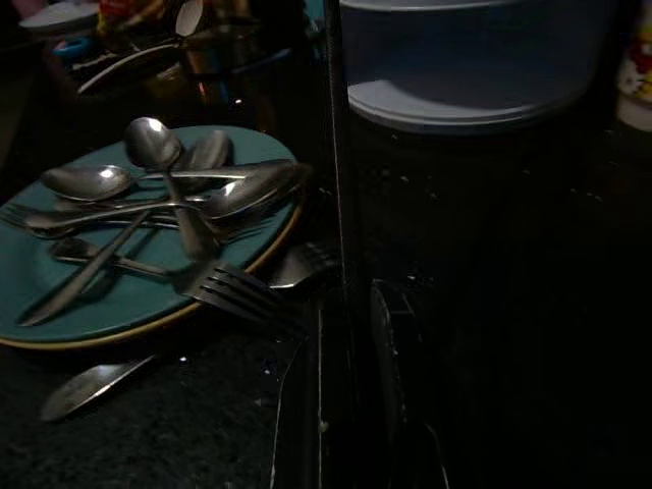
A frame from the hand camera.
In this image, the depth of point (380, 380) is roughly 76 millimetres.
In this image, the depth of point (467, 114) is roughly 323 millimetres.
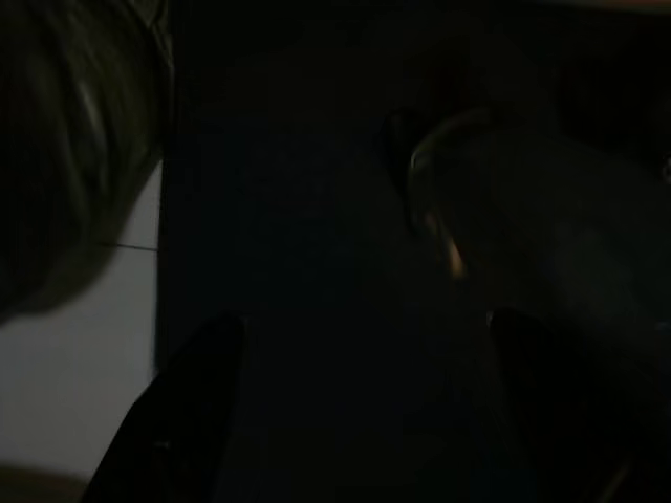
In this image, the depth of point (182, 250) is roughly 676 millimetres.
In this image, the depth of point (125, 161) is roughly 565 millimetres.
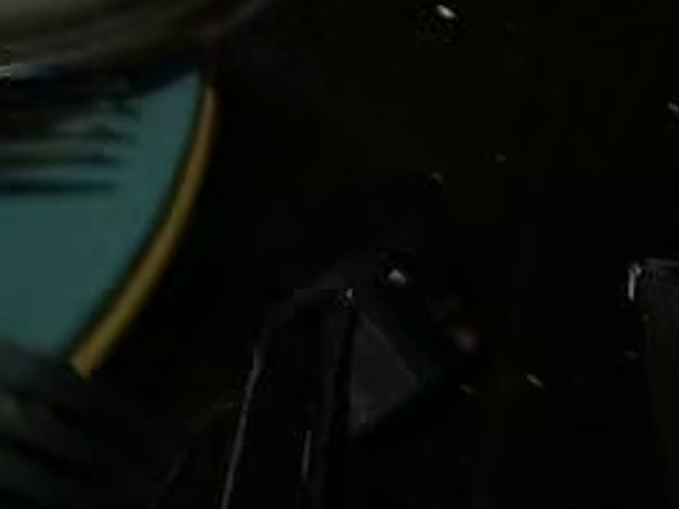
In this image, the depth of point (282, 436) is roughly 87 millimetres.
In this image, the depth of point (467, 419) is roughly 175 millimetres.
